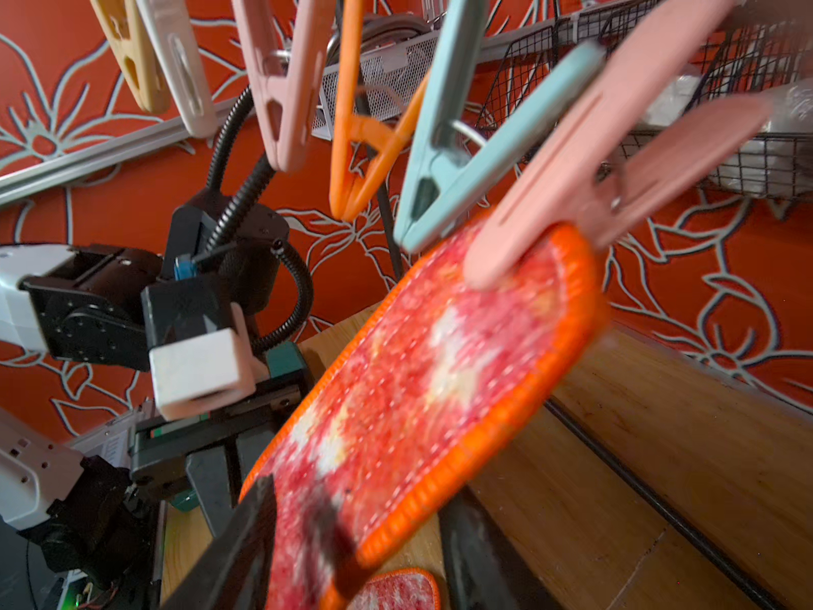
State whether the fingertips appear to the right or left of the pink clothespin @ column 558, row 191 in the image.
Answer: left
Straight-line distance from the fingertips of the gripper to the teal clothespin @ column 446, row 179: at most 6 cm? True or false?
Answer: False.
